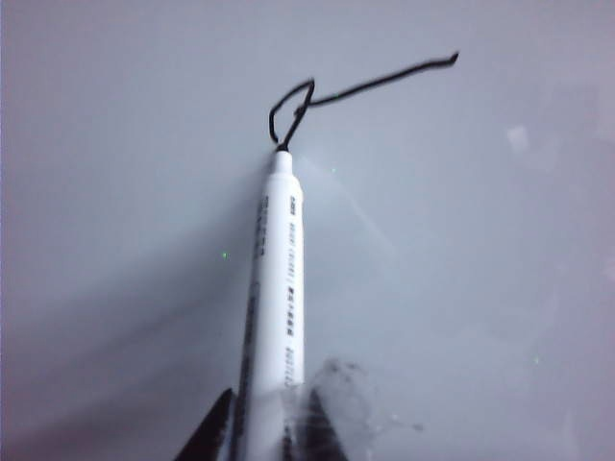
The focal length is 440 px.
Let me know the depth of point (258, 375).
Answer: About 9.7 cm
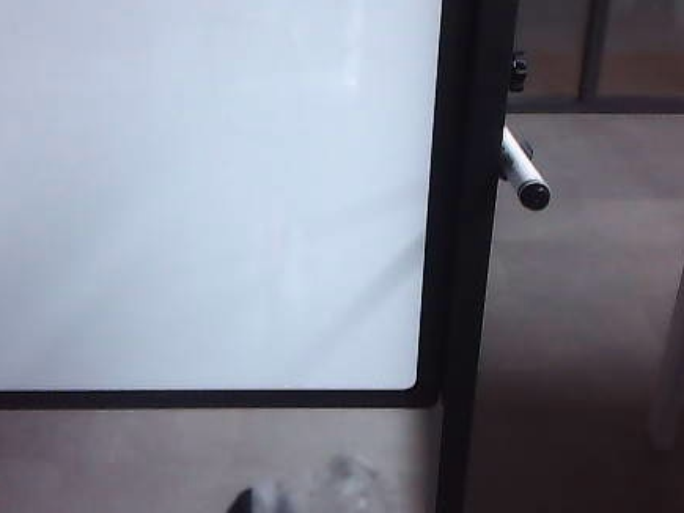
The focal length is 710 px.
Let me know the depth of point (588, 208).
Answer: About 227.4 cm
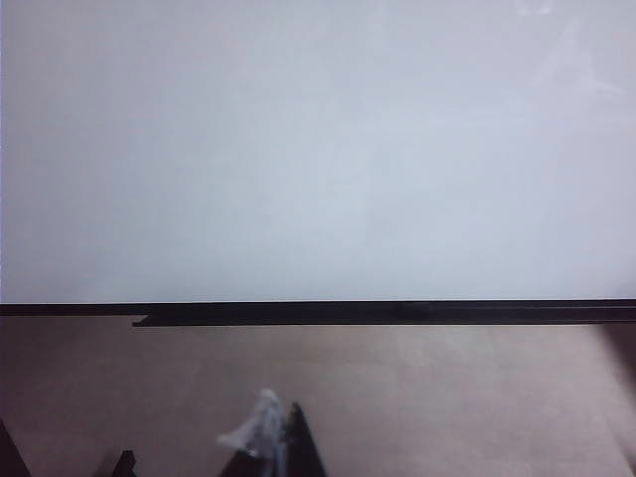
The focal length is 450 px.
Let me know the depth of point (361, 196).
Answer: About 46.7 cm
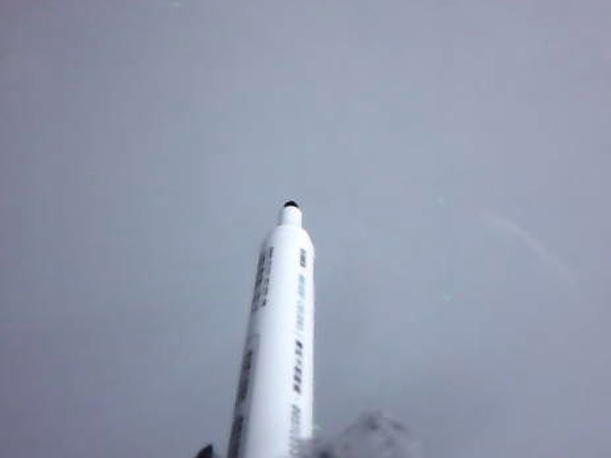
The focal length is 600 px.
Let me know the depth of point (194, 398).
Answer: About 31.4 cm
